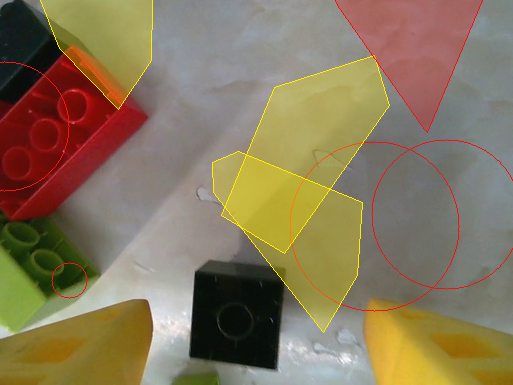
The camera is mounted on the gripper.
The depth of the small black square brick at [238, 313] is 4 inches.
